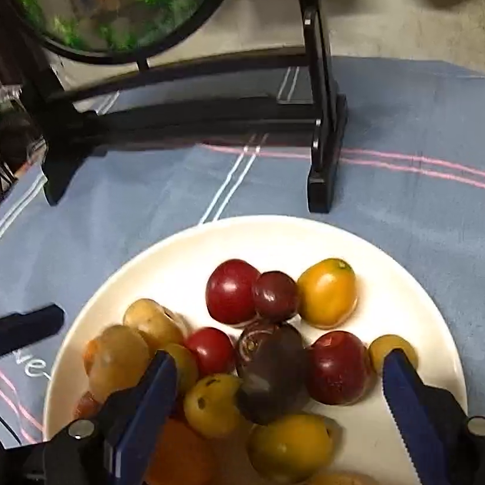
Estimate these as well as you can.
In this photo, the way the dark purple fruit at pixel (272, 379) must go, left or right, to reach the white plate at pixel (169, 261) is left.
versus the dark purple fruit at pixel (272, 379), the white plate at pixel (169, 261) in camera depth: farther
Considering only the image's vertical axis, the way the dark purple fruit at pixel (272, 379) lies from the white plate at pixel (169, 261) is down.
